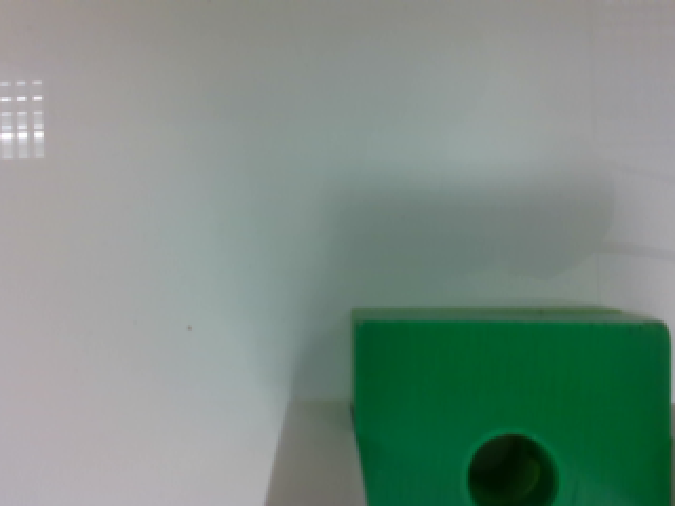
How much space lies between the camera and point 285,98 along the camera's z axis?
0.431 ft

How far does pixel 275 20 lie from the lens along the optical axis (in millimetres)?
131

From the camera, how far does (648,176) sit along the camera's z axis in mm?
132

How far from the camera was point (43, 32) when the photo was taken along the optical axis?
0.435 ft

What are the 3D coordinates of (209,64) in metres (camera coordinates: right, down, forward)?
(-0.026, -0.038, 0.131)

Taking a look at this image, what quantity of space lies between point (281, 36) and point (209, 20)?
1.5 cm

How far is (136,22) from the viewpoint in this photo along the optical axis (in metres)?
0.131

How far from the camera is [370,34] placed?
5.15 inches

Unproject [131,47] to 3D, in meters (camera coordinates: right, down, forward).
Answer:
(-0.042, -0.041, 0.131)

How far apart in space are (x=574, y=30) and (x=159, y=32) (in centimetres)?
8.3

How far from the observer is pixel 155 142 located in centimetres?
13.2

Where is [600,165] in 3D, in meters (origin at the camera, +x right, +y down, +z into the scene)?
(0.053, -0.017, 0.132)

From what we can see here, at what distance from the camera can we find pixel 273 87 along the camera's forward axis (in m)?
0.131

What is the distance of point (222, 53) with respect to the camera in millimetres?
131
